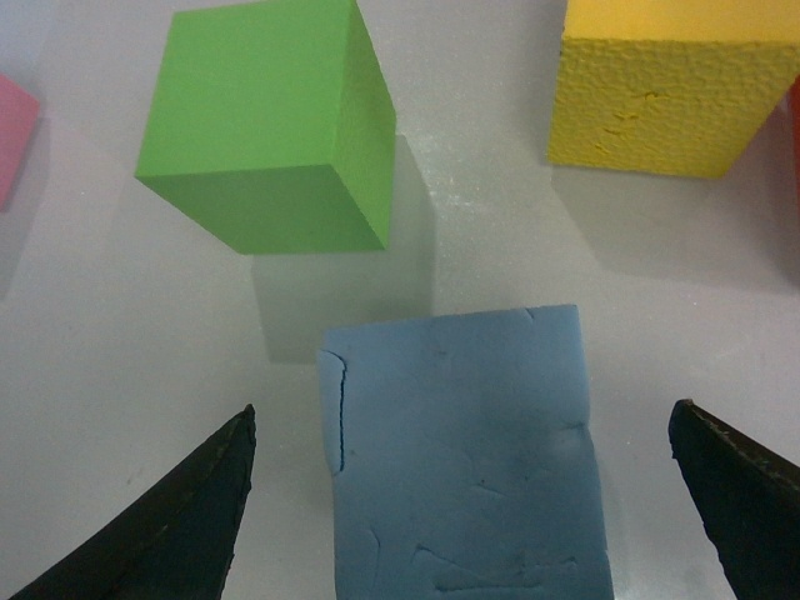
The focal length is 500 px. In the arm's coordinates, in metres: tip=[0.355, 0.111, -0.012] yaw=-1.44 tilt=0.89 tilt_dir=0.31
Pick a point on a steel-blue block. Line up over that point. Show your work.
Steel-blue block: pixel (463, 451)
Going straight down, the gripper lands at: (444, 422)
Error right in the image ≈ 0.004 m
Error up in the image ≈ -0.007 m
Image right, in the arm's axes = (cos(yaw), sin(yaw)) = (cos(-1.44), sin(-1.44)) = (0.130, -0.991)
Image up, in the arm's axes = (-sin(yaw), cos(yaw)) = (0.991, 0.130)
Move = error right × image right + error up × image up = 0.004 × (0.130, -0.991) + (-0.007) × (0.991, 0.130) = (-0.006, -0.005) m
Target = tip + move = (0.355, 0.111) + (-0.006, -0.005) = (0.349, 0.106) m
Length of the move = √((-0.006)² + (-0.005)²) = 0.008 m
Lined up already (within 0.02 m)? 0.008 < 0.02, so yes
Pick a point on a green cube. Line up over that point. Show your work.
Green cube: pixel (269, 125)
Going straight down, the gripper lands at: (444, 422)
Error right in the image ≈ -0.048 m
Error up in the image ≈ 0.081 m
Image right, in the arm's axes = (cos(yaw), sin(yaw)) = (cos(-1.44), sin(-1.44)) = (0.130, -0.991)
Image up, in the arm's axes = (-sin(yaw), cos(yaw)) = (0.991, 0.130)
Move = error right × image right + error up × image up = -0.048 × (0.130, -0.991) + 0.081 × (0.991, 0.130) = (0.074, 0.058) m
Target = tip + move = (0.355, 0.111) + (0.074, 0.058) = (0.429, 0.169) m
Length of the move = √(0.074² + 0.058²) = 0.094 m
Lined up already (within 0.02 m)? 0.094 ≥ 0.02, so no
